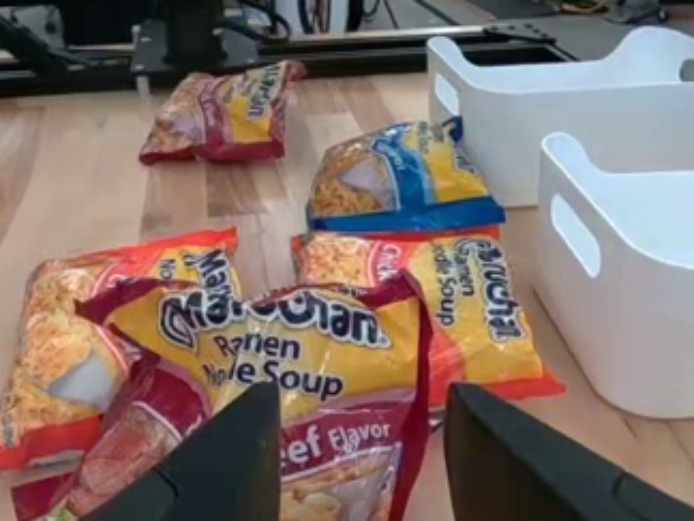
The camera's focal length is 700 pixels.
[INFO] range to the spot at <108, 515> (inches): 2.5
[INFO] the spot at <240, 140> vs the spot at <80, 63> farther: spot at <80, 63>
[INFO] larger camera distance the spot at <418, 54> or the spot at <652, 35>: spot at <418, 54>
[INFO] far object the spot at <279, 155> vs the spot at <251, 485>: spot at <279, 155>
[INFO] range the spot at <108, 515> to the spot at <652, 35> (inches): 21.9
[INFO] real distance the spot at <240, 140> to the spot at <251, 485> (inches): 18.9
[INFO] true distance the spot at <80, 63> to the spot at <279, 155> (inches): 11.8
